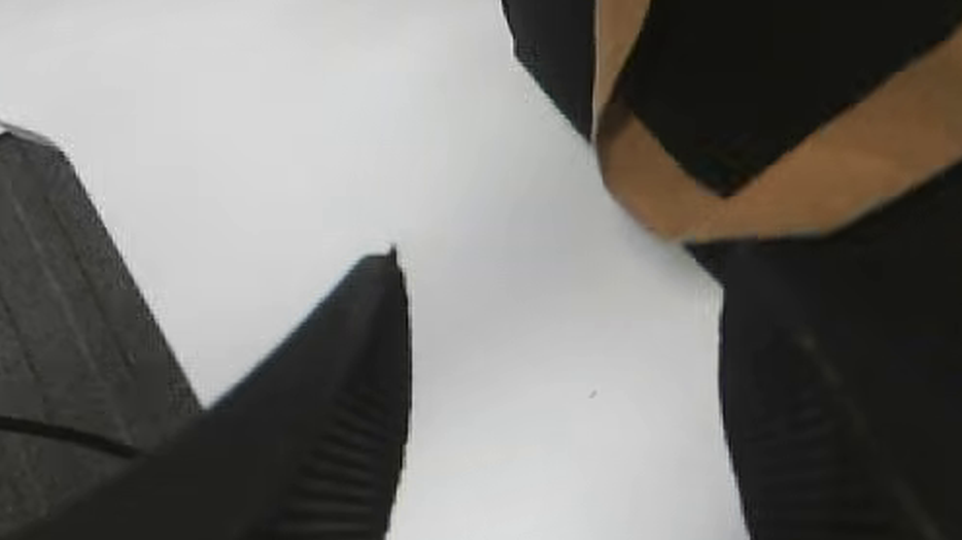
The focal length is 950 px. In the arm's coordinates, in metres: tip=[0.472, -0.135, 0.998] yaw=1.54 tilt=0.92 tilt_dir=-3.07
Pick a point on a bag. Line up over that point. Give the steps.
Bag: at (883, 51)
Where the gripper would land: (639, 514)
Gap right in the picture ≈ 0.068 m
Gap up in the picture ≈ 0.088 m
Picture right, in the arm's axes = (cos(yaw), sin(yaw)) = (cos(1.54), sin(1.54)) = (0.031, 1.000)
Picture up, in the arm's axes = (-sin(yaw), cos(yaw)) = (-1.000, 0.031)
Move = gap right · picture right + gap up · picture up = 0.068 · (0.031, 1.000) + 0.088 · (-1.000, 0.031) = (-0.086, 0.071) m
Goal = tip + move = (0.472, -0.135) + (-0.086, 0.071) = (0.386, -0.064) m
Distance to move = √((-0.086)² + 0.071²) = 0.112 m
Lined up before the move (within 0.02 m)? 0.112 ≥ 0.02, so no
